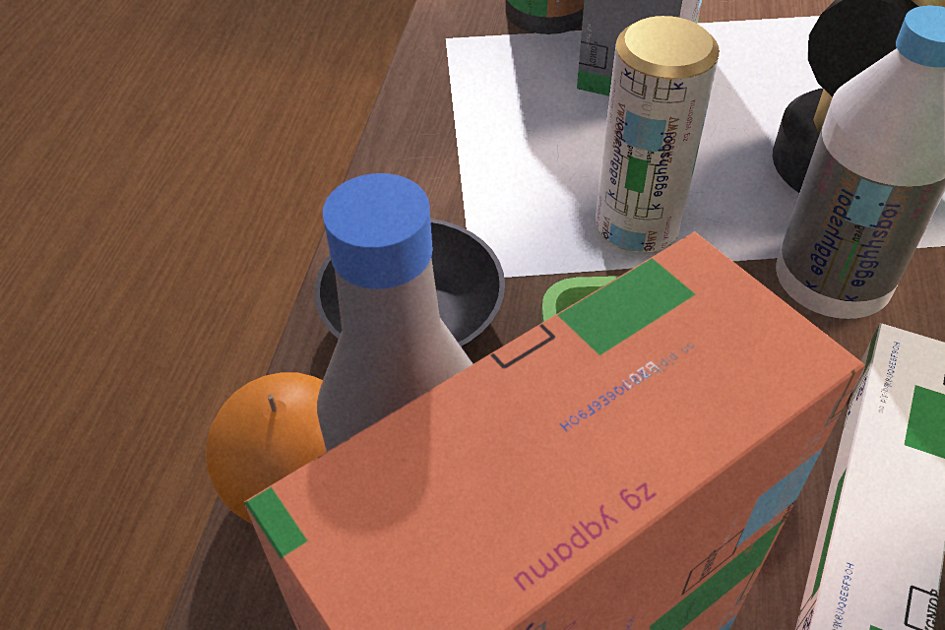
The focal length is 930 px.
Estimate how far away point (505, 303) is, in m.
0.54
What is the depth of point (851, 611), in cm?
38.1
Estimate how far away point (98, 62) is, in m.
2.08
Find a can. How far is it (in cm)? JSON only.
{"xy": [654, 130], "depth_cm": 49.0}
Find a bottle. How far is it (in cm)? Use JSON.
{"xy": [871, 178], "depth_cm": 45.5}
